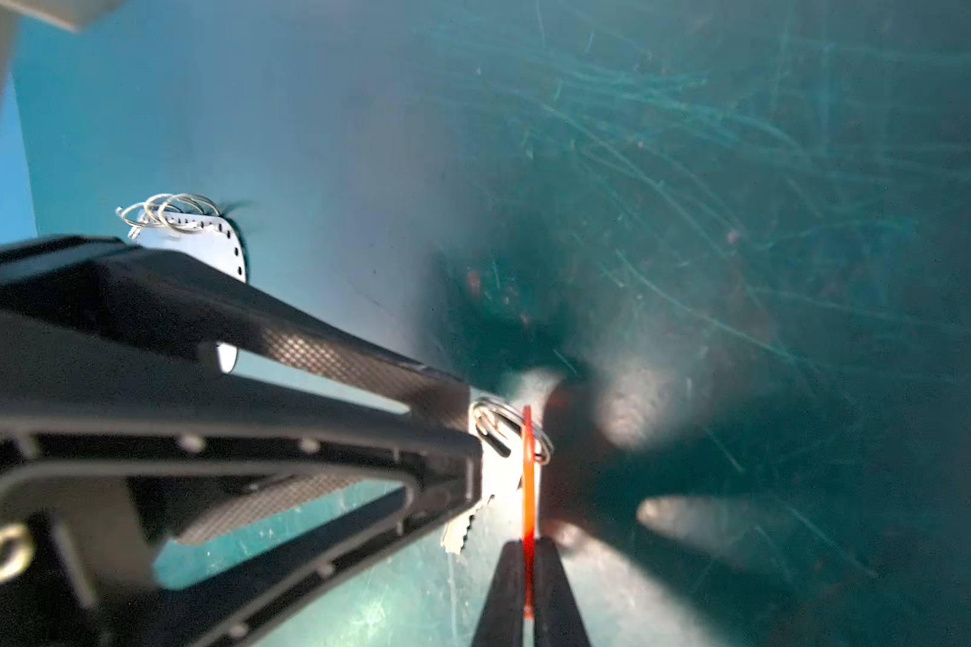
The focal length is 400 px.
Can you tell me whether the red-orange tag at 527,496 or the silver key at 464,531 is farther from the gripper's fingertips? silver key
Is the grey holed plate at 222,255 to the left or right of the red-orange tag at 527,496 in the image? left
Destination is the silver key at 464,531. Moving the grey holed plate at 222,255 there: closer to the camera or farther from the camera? closer
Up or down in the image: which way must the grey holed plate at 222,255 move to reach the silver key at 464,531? down
